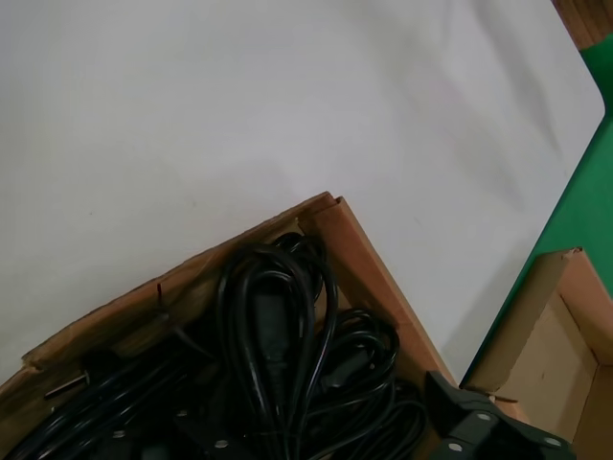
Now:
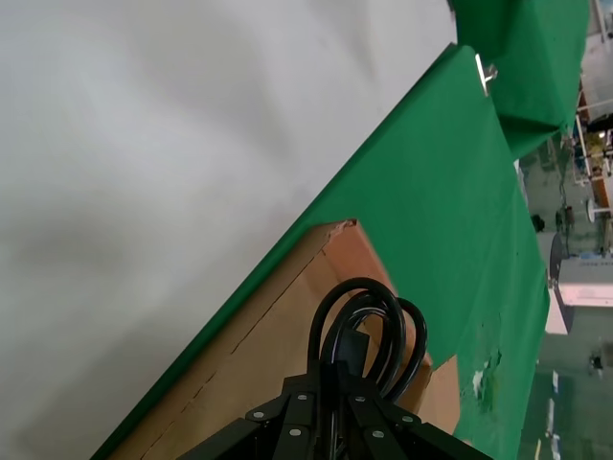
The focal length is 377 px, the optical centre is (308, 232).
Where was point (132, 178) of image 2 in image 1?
[462, 220]
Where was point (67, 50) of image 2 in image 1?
[434, 155]
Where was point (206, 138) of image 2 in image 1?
[486, 197]
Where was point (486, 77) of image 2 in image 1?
out of view
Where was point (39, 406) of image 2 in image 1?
[446, 336]
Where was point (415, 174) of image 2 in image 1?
[595, 221]
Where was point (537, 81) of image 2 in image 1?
out of view
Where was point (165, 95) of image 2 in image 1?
[468, 174]
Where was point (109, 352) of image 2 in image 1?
[465, 315]
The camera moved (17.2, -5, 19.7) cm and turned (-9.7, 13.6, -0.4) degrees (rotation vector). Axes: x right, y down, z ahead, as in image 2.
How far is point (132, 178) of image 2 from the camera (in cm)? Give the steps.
Match in image 1: (462, 220)
Lens distortion: small
Without the rotation = (462, 220) rotated by (9.7, -13.6, 0.4) degrees = (367, 158)
Disparity in x = 367 − 132 = 235 px
Pixels from centre = 367 − 308 = 59 px
Depth = (focal length × move right − pixels from centre × move ahead) / disparity = (377 × 17.2 − 59 × 19.7) / 235 = (6484.4 − 1162.3) / 235 = 5322.1 / 235 = 22.6 cm
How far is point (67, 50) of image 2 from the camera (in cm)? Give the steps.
Match in image 1: (434, 155)
Lens distortion: small
Without the rotation = (434, 155) rotated by (9.7, -13.6, 0.4) degrees = (344, 92)
Disparity in x = 344 − 67 = 277 px
Pixels from centre = 344 − 308 = 36 px
Depth = (focal length × move right − pixels from centre × move ahead) / disparity = (377 × 17.2 − 36 × 19.7) / 277 = (6484.4 − 709.2) / 277 = 5775.2 / 277 = 20.8 cm
